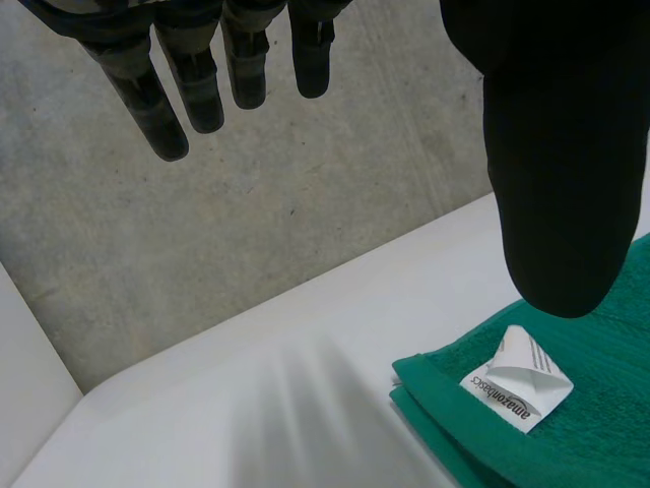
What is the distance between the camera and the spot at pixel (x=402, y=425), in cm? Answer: About 22.5 centimetres
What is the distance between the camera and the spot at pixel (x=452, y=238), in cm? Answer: About 49.4 centimetres
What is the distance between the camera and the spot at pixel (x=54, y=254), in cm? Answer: About 50.9 centimetres
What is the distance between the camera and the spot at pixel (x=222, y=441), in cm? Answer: About 28.3 centimetres
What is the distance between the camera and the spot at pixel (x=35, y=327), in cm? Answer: About 48.5 centimetres
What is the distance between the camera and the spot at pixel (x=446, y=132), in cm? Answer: About 59.7 centimetres
